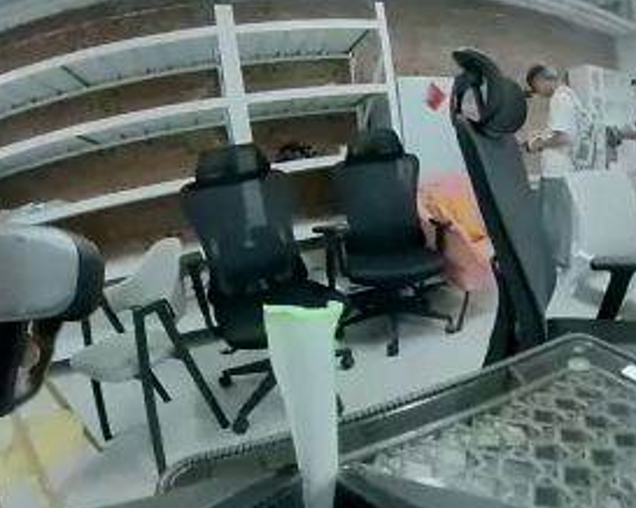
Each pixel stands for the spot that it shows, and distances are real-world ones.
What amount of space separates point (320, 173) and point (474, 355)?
150.2cm

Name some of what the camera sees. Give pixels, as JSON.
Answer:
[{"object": "straw", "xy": [318, 446]}]

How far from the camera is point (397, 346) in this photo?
1476mm

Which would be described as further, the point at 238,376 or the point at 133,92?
the point at 133,92

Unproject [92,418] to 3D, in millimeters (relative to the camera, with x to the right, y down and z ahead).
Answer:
(-1036, 724, 1335)

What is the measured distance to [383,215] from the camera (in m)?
1.81

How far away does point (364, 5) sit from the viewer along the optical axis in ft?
7.61

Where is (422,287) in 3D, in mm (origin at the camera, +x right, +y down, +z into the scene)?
(642, 202, 2077)

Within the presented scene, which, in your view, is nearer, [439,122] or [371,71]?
[439,122]

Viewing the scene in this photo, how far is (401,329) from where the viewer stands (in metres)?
1.69

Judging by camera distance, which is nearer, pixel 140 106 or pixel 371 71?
pixel 140 106

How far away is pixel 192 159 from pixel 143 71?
632mm

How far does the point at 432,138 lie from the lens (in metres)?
2.07

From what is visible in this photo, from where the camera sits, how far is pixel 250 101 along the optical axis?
175.9 centimetres

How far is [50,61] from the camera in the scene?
1438 mm

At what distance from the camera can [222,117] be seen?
2087 mm

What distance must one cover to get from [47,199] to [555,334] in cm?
271.8

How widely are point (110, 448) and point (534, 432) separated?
145.4 centimetres
